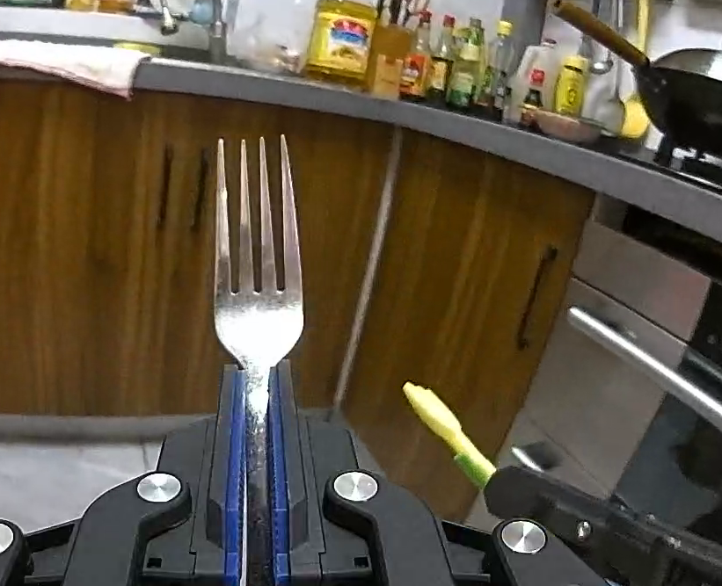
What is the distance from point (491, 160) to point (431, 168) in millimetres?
155

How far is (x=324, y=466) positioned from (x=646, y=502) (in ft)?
2.078

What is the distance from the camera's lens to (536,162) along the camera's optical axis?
69.3cm

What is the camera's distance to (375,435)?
3.601 ft

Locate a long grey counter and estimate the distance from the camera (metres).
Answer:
(259,81), 0.838 metres

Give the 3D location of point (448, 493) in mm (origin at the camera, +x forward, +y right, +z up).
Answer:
(883, 159, -343)

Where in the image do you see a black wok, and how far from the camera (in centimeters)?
(716,107), 64.4 centimeters

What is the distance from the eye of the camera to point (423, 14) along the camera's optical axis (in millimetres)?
1237

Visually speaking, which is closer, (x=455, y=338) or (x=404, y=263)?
(x=455, y=338)

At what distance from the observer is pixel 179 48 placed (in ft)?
3.699

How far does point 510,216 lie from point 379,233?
0.365 metres

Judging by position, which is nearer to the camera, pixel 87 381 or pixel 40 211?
pixel 40 211

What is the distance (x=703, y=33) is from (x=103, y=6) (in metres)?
1.469

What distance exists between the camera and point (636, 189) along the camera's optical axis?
0.554 m

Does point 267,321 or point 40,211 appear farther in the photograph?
point 40,211

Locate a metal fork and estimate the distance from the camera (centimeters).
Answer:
[259,322], 14.1 centimeters

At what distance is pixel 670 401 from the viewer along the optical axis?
1.768 feet

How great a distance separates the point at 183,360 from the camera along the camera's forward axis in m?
1.022

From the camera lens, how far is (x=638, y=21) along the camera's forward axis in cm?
101.5

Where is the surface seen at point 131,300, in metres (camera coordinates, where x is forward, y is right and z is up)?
(0.916, -0.411, -0.017)
